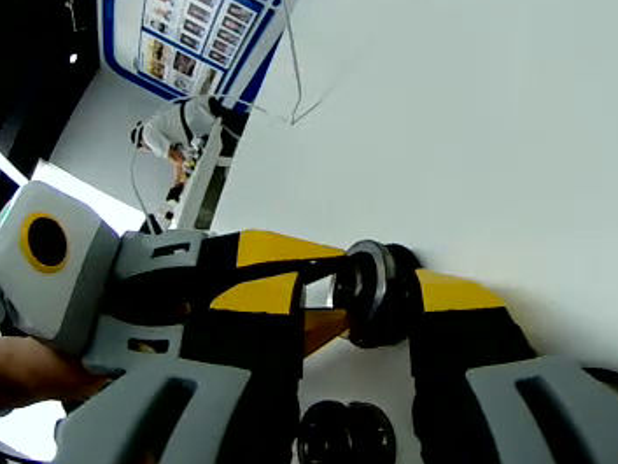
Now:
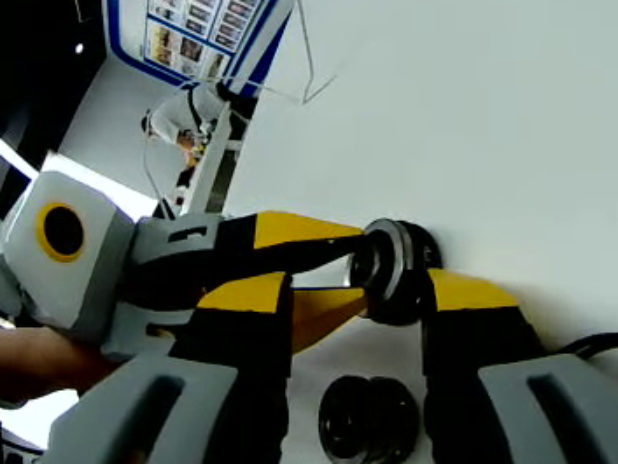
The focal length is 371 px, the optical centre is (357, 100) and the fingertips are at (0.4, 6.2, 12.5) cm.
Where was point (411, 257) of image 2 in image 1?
[394, 278]
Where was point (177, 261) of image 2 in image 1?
[161, 277]
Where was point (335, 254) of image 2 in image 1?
[318, 274]
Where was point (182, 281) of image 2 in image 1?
[167, 296]
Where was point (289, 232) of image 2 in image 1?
[272, 251]
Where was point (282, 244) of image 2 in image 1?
[265, 263]
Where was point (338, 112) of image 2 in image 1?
[325, 134]
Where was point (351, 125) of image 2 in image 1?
[337, 147]
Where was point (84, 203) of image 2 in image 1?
[69, 215]
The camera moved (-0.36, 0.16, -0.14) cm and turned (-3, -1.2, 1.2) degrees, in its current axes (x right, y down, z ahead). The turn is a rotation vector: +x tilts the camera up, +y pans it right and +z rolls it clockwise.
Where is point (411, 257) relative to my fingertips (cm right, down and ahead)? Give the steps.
In image 1: (394, 278)
Lens distortion: too large to triangulate
Depth by eye ~ 12.3 cm
Right of the camera ~ 2.0 cm
Down from the camera ~ 5.6 cm
Offset = (right, down, depth) - fingertips = (2.0, 5.6, 12.3) - (0.4, 6.2, 12.5) = (1.6, -0.6, -0.2) cm
Would the fingertips close on that exact spot? yes
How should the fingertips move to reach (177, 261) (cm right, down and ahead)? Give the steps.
In image 1: (161, 277)
Lens distortion: too large to triangulate
Depth by eye ~ 15.0 cm
Right of the camera ~ -8.5 cm
Down from the camera ~ 7.7 cm
Offset = (right, down, depth) - fingertips = (-8.5, 7.7, 15.0) - (0.4, 6.2, 12.5) = (-8.9, 1.5, 2.5) cm
Would the fingertips close on that exact spot? no
